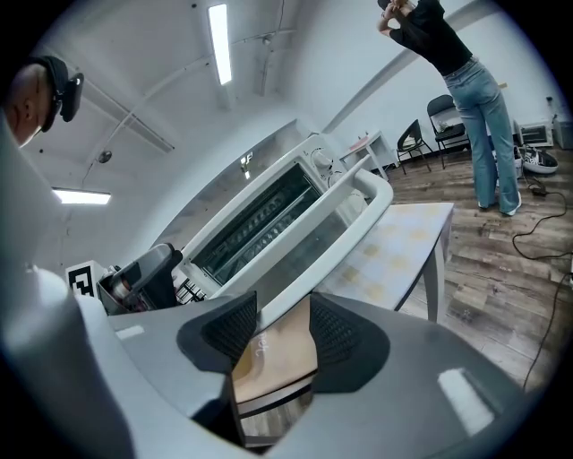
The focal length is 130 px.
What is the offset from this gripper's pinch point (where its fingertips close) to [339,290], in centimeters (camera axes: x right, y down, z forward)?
(11.9, 7.8, 14.6)

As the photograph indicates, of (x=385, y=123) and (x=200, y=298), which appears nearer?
(x=385, y=123)

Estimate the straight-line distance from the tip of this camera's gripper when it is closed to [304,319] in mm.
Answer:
212

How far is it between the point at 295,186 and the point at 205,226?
20.4 cm

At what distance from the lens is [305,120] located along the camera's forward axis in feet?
9.257

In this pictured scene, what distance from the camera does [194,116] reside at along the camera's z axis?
2059 millimetres

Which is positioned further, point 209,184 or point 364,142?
point 209,184

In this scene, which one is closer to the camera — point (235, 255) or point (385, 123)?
point (235, 255)

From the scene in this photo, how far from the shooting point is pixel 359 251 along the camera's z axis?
29.5 cm

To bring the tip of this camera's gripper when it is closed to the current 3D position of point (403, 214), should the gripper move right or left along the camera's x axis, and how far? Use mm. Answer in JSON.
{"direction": "right", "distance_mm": 296}

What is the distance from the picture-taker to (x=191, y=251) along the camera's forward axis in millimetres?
236

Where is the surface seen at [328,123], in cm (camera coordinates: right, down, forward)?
(96.0, -233.0, 252.4)

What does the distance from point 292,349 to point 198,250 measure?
271 millimetres

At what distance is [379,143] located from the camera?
6.720 feet

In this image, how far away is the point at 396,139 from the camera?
67.49 inches

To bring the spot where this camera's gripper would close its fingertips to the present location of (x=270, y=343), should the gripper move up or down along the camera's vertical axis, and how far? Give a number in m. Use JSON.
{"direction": "down", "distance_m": 0.209}

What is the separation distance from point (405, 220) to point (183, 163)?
3636 mm

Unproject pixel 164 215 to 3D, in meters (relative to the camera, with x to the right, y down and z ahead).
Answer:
(-2.745, -0.262, 2.461)

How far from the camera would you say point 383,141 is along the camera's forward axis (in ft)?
6.329

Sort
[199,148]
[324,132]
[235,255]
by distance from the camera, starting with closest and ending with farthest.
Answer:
1. [235,255]
2. [199,148]
3. [324,132]

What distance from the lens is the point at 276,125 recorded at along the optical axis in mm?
2777

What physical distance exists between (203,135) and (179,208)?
1727mm

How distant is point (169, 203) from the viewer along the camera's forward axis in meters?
2.468

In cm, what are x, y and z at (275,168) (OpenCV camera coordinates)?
(-2.0, -11.4, 25.4)

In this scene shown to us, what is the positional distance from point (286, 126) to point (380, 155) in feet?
7.522

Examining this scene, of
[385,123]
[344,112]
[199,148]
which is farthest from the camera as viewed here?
[199,148]

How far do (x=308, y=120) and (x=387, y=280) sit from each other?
3.820m
